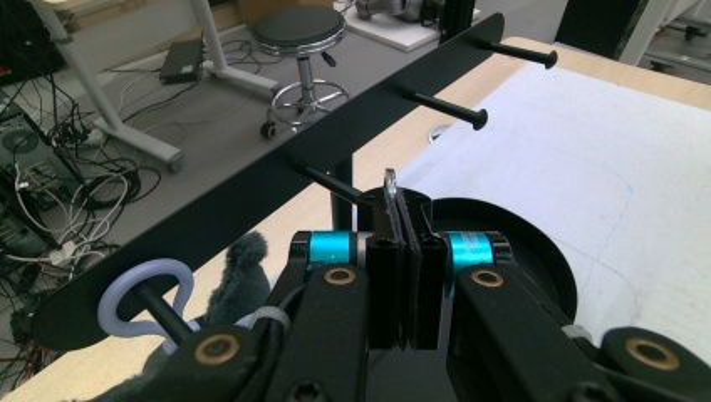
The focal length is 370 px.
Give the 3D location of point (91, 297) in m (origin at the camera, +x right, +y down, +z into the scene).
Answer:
(-0.074, 0.027, 0.101)

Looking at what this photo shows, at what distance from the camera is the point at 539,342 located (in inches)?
2.16

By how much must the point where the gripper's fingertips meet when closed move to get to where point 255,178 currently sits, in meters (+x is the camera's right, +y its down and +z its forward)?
(-0.045, -0.015, 0.014)

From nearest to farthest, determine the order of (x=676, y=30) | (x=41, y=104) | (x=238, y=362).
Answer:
(x=238, y=362) < (x=41, y=104) < (x=676, y=30)

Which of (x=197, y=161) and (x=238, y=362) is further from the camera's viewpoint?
(x=197, y=161)

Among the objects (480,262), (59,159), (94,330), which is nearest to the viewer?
(480,262)

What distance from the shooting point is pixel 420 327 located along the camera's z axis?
8.4cm

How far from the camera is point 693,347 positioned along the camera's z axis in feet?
0.862

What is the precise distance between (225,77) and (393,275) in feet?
6.388

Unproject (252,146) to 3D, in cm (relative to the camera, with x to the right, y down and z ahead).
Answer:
(-42.4, -22.3, 149.0)

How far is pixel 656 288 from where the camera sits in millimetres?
295

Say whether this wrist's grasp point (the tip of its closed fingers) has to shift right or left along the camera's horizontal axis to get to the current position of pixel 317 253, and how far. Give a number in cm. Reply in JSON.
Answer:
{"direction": "left", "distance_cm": 1.9}

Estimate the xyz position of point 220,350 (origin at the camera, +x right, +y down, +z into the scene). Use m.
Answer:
(-0.021, 0.024, 0.057)

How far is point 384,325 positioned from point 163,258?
2.88 inches

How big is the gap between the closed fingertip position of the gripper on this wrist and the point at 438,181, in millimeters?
289

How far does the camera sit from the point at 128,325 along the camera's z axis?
108 mm

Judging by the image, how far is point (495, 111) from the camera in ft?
1.562

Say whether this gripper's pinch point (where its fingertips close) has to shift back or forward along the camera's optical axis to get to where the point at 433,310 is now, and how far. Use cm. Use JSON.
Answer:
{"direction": "back", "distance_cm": 3.1}

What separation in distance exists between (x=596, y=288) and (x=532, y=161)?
0.159 metres

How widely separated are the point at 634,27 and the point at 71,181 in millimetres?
2450

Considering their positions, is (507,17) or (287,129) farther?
(507,17)

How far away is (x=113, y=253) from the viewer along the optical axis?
0.332 ft

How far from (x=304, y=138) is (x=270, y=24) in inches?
48.67

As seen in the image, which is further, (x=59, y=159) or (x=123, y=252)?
(x=59, y=159)

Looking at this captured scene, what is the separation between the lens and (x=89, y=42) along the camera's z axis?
1312mm

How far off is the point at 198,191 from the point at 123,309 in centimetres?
132.4

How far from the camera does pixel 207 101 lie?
174.4 centimetres
